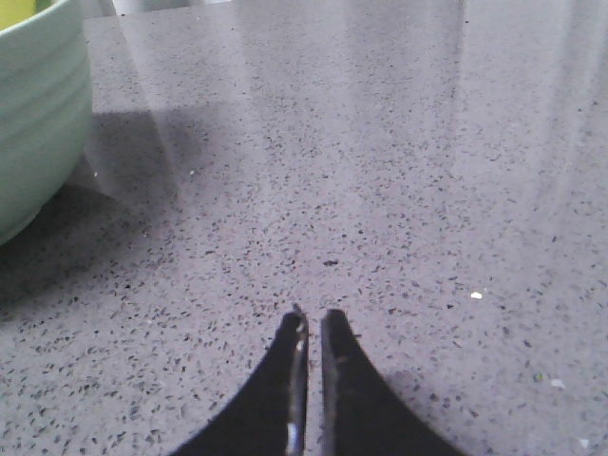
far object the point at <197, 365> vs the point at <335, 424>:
The point at <197, 365>
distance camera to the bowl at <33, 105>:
7 in
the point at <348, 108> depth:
12 in
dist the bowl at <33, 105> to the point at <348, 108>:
7 in
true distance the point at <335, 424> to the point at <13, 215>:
7 in
